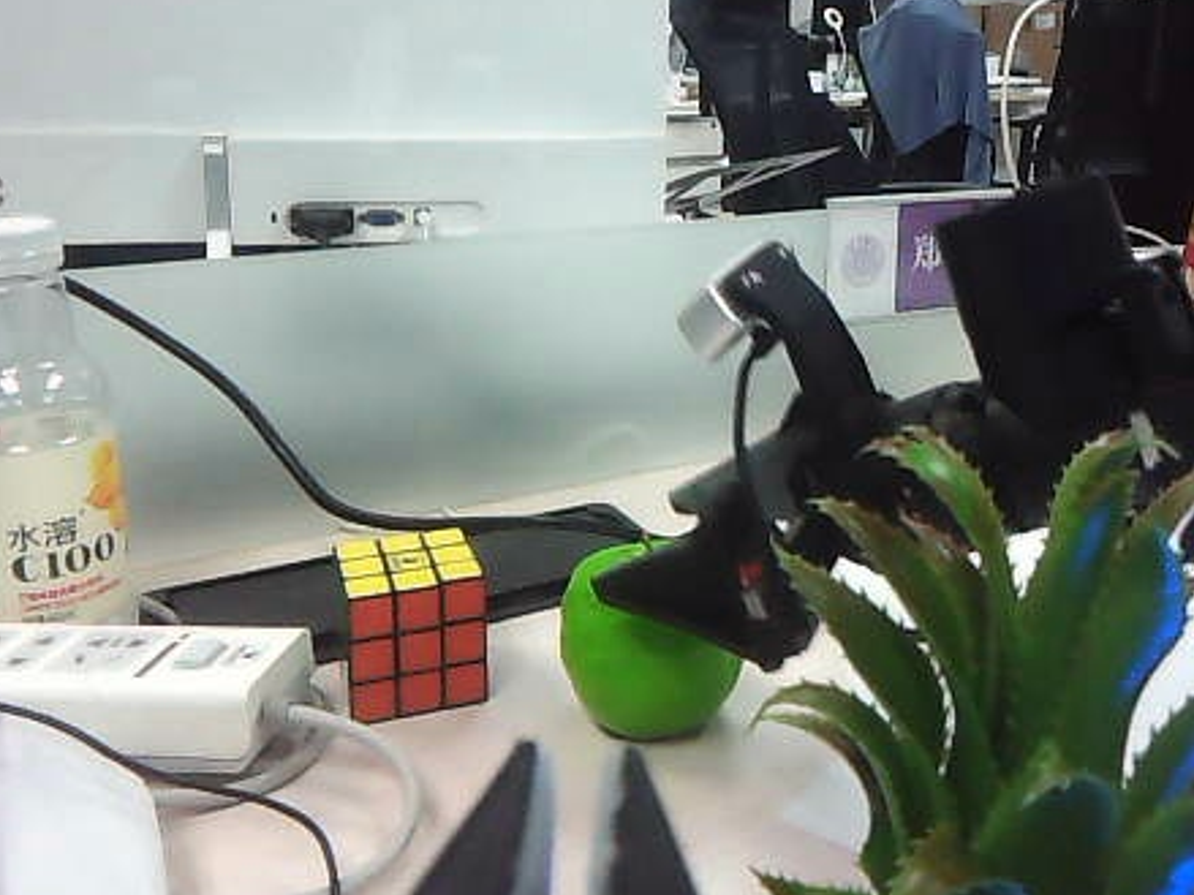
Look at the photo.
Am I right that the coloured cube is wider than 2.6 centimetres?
yes
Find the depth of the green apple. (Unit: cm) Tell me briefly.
Depth: 48.6 centimetres.
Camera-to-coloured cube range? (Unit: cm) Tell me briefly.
Approximately 51.3 centimetres.
